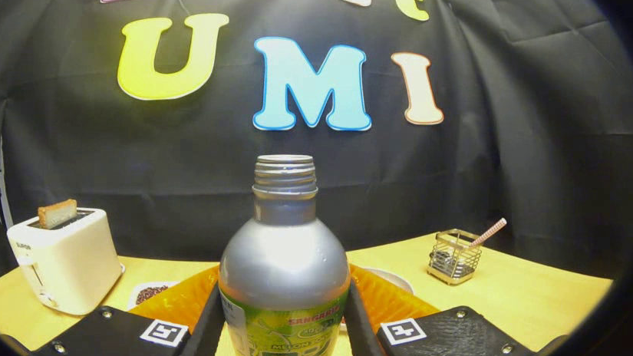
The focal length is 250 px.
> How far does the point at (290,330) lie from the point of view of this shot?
9.2 centimetres.
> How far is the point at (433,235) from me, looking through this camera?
69.0 centimetres.
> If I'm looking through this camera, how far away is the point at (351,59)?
60.8 centimetres.
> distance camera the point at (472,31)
69.6 centimetres.
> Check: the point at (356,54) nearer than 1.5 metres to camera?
Yep.
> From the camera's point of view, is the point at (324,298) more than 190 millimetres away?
Nope.
